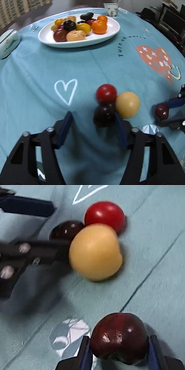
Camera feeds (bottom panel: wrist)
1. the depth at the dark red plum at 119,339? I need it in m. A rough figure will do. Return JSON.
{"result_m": 0.10}
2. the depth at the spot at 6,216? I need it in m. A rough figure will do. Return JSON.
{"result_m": 0.25}
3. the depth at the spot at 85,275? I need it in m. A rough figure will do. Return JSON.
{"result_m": 0.15}
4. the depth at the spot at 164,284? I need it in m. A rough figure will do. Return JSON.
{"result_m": 0.14}
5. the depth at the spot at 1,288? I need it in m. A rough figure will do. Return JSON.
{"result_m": 0.12}
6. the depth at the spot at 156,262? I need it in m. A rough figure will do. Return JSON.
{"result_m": 0.15}
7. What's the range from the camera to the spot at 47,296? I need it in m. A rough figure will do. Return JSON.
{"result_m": 0.17}
